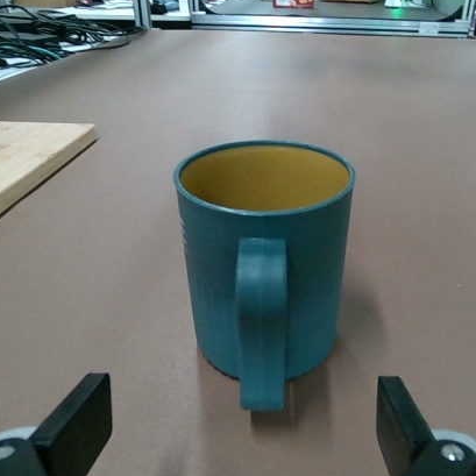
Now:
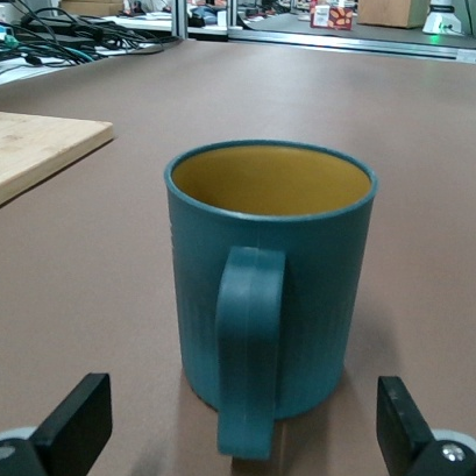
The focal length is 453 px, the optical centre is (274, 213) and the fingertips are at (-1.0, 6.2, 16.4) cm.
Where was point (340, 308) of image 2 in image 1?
[331, 284]
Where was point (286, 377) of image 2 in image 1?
[291, 344]
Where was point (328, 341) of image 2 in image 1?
[323, 312]
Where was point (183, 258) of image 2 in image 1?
[196, 251]
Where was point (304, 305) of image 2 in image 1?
[302, 282]
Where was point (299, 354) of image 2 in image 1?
[301, 324]
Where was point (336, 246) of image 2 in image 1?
[326, 231]
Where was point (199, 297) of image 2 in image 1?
[213, 283]
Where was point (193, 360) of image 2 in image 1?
[209, 337]
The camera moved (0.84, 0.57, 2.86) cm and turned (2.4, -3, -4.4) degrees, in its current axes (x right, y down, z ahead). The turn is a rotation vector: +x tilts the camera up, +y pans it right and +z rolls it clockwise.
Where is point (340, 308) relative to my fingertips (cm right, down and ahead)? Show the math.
In image 1: (331, 284)
Lens distortion: small
Corrected for the turn = (331, 284) rotated by (-2.4, 3, 4.4) degrees = (349, 309)
Shift in x = 349 - 340 = 9 px, too small to triangulate
Depth ~ 17.1 cm
Right of the camera = (x - centre x) * depth / focal length = (340 - 274) * 17.1 / 453 = 2.5 cm
Down from the camera = (y - centre y) * depth / focal length = (308 - 213) * 17.1 / 453 = 3.6 cm
Offset = (right, down, depth) - fingertips = (2.5, 3.6, 17.1) - (-1.0, 6.2, 16.4) = (3.5, -2.6, 0.7) cm
Between the fingers? no
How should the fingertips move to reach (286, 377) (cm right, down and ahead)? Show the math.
In image 1: (291, 344)
Lens distortion: small
Corrected for the turn = (291, 344) rotated by (-2.4, 3, 4.4) degrees = (304, 367)
Shift in x = 304 - 286 = 18 px
Pixels from centre = 304 - 274 = 30 px
Depth = (focal length * move right - pixels from centre * move ahead) / shift = (453 * 0.84 - 30 * 2.86) / 18 = (380.52 - 85.8) / 18 = 294.72 / 18 = 16.4 cm
Right of the camera = (x - centre x) * depth / focal length = (286 - 274) * 16.4 / 453 = 0.4 cm
Down from the camera = (y - centre y) * depth / focal length = (377 - 213) * 16.4 / 453 = 5.9 cm
Offset = (right, down, depth) - fingertips = (0.4, 5.9, 16.4) - (-1.0, 6.2, 16.4) = (1.4, -0.3, 0.0) cm
Between the fingers? yes
